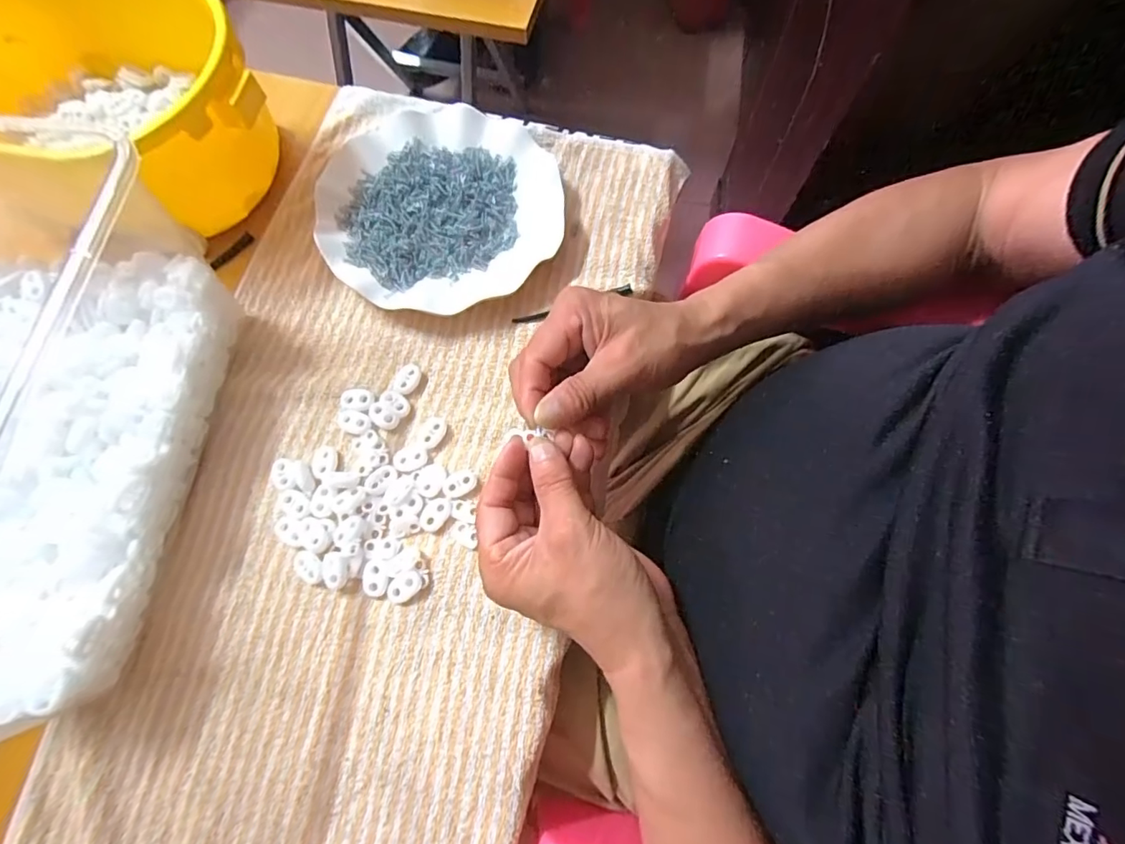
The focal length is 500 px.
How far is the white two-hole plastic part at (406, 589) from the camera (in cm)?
31.2
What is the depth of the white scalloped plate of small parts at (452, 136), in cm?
39.1
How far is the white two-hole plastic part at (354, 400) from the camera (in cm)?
35.0
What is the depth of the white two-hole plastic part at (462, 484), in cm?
33.2
